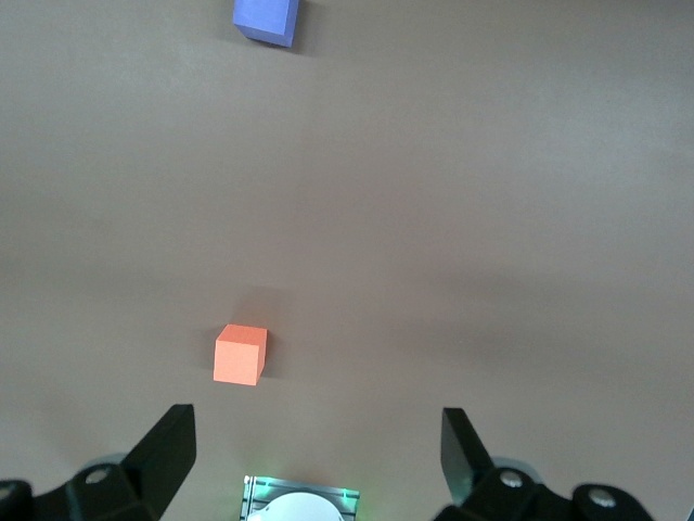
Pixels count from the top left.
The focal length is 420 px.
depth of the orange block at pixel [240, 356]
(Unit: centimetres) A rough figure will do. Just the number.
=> 58
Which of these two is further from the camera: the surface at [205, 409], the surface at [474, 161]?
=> surface at [205, 409]
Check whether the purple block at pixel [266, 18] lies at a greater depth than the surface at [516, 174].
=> No.
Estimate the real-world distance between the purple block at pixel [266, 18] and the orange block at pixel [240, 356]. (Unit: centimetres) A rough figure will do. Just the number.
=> 42
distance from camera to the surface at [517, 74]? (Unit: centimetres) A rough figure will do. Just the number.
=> 54
